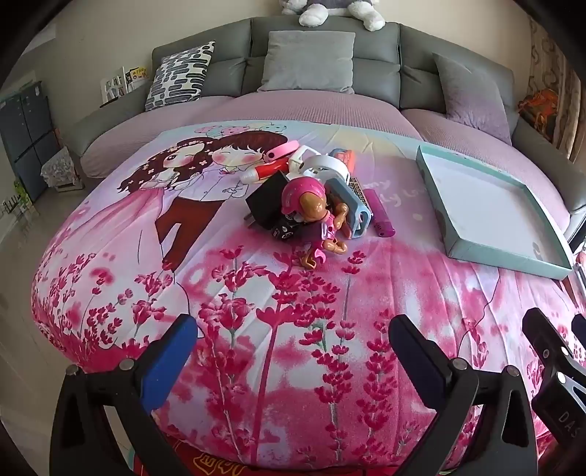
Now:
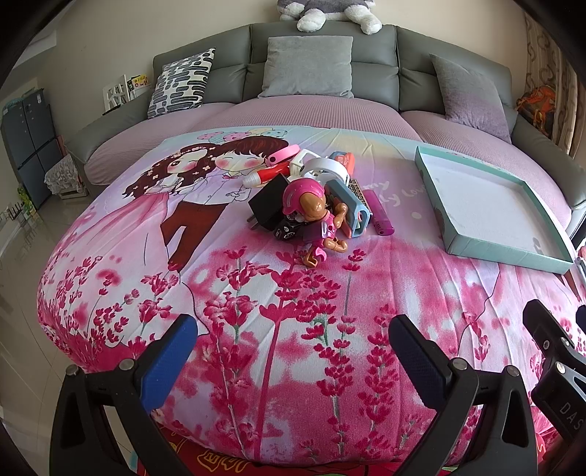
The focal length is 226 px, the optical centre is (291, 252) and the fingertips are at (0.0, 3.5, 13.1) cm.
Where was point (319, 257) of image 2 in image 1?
[318, 258]
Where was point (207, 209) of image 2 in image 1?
[203, 205]
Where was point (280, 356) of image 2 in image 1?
[277, 361]
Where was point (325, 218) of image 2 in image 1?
[325, 218]
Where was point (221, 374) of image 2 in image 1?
[217, 379]
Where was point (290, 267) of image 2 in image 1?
[288, 269]
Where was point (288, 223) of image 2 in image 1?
[286, 222]
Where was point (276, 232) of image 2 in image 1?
[274, 232]
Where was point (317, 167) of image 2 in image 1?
[317, 165]
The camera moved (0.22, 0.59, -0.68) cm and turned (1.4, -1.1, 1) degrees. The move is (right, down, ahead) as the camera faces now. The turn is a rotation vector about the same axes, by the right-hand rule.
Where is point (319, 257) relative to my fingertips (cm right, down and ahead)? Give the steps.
Match in image 1: (318, 258)
Lens distortion: small
Corrected for the turn = (318, 258) rotated by (-1.4, 1.1, -1) degrees = (323, 263)
Shift in y = 263 - 257 = 6 px, too small to triangulate
Depth: about 20.8 cm
Right of the camera = (x - centre x) * depth / focal length = (319 - 291) * 20.8 / 226 = 2.6 cm
Down from the camera = (y - centre y) * depth / focal length = (257 - 252) * 20.8 / 226 = 0.5 cm
Offset = (right, down, depth) - fingertips = (2.6, 0.5, 20.8) - (0.0, 3.5, 13.1) = (2.6, -3.0, 7.7) cm
Would closing now pinch that exact spot? no
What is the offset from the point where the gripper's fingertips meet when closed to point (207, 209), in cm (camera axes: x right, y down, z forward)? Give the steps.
Match in image 1: (203, 205)
Lens distortion: small
Corrected for the turn = (203, 205) rotated by (-1.4, 1.1, -1) degrees = (208, 213)
Shift in y = 213 - 209 = 4 px, too small to triangulate
Depth: about 27.8 cm
Right of the camera: about -11.1 cm
Down from the camera: about -5.7 cm
Offset = (right, down, depth) - fingertips = (-11.1, -5.7, 27.8) - (0.0, 3.5, 13.1) = (-11.1, -9.2, 14.7) cm
Would closing now pinch that exact spot? no
